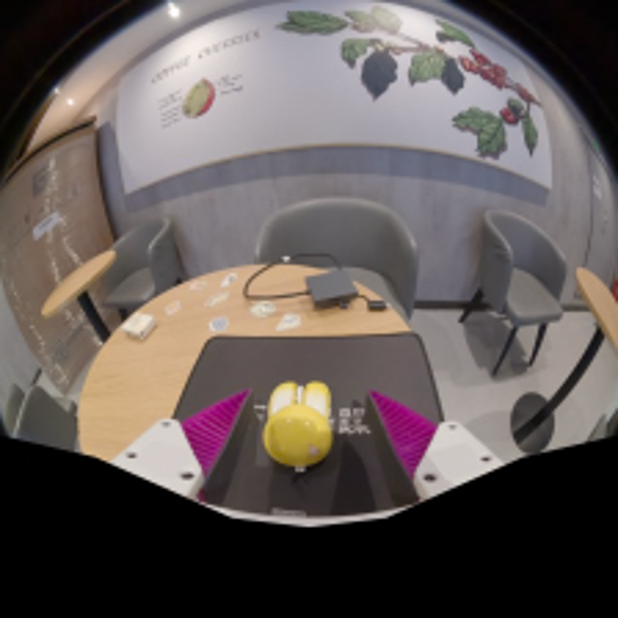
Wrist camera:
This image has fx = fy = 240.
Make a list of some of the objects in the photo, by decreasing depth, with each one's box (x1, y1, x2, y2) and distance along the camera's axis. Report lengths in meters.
1. gray chair: [102, 218, 182, 315], 1.533 m
2. gray chair: [254, 199, 417, 320], 1.055 m
3. white sticker: [251, 301, 276, 317], 0.390 m
4. white sticker: [210, 317, 229, 331], 0.371 m
5. white sticker: [276, 315, 301, 331], 0.363 m
6. small white box: [121, 312, 154, 339], 0.353 m
7. round wooden table: [80, 265, 408, 461], 0.272 m
8. yellow and white toy: [262, 381, 334, 469], 0.176 m

